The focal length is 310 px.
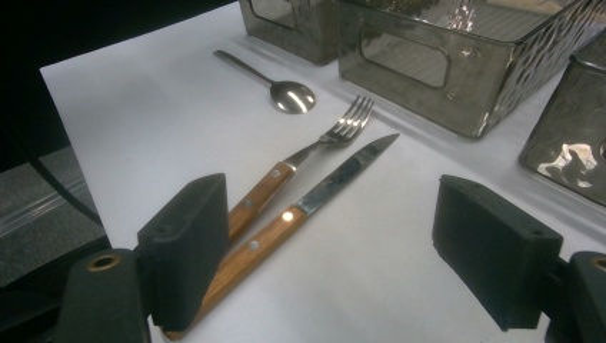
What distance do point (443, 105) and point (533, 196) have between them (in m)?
0.09

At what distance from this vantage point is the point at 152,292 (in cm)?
6.6

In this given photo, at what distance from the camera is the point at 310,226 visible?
0.648ft

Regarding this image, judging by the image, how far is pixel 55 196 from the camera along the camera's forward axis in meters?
1.14

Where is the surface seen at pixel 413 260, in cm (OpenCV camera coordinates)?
(6.3, 5.0, 17.5)

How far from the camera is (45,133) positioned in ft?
3.77

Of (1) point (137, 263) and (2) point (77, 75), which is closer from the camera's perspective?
(1) point (137, 263)

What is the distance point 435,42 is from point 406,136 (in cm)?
7.1

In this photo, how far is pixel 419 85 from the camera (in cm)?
23.9

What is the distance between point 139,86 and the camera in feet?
1.13

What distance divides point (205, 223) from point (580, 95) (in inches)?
7.77

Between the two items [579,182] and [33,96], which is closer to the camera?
[579,182]

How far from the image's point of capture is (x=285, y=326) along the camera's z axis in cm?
15.8

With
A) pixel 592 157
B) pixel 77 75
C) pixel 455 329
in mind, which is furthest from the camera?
pixel 77 75

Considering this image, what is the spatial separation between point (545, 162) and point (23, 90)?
1.40 metres

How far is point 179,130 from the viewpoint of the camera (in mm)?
282

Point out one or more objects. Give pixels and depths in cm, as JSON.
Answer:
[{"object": "wooden-handled fork", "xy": [276, 177], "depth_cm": 20.2}]

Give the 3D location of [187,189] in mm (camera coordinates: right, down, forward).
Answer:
(-32, 5, 88)
